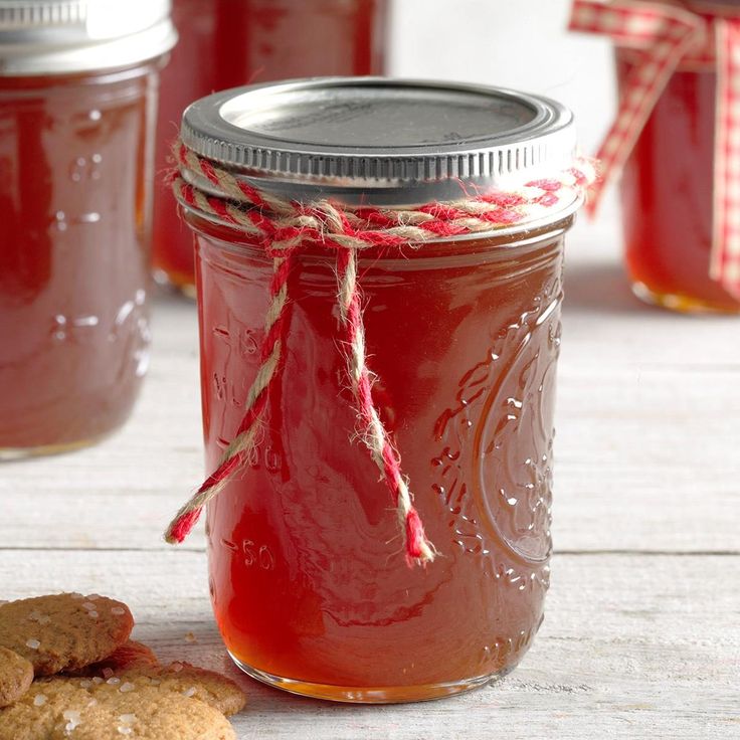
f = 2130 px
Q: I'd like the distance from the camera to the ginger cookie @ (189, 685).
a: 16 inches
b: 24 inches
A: a
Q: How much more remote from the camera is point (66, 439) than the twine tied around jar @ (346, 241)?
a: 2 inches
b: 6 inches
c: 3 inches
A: b
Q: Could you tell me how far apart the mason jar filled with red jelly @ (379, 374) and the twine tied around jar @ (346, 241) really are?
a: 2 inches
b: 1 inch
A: b
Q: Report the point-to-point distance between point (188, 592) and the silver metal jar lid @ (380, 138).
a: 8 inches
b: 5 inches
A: b
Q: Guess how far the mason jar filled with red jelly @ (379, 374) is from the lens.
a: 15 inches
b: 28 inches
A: a
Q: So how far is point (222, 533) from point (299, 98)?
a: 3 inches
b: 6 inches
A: a
